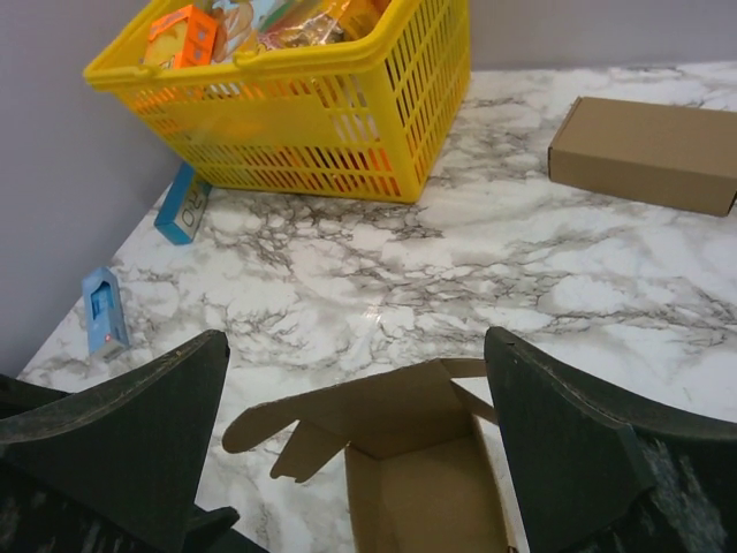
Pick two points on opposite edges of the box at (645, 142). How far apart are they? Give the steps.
Physical span ≈ 10.6 cm
Opposite edges: (639, 200), (650, 104)
Span in pixels = √((650 - 639)² + (200 - 104)²) = 97 px
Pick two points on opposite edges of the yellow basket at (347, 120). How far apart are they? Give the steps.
Physical span ≈ 46.4 cm
Opposite edges: (122, 101), (460, 101)
Span in pixels = 460 - 122 = 338 px
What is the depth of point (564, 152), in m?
0.49
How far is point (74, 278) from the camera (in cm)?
74.2
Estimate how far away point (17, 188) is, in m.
0.65
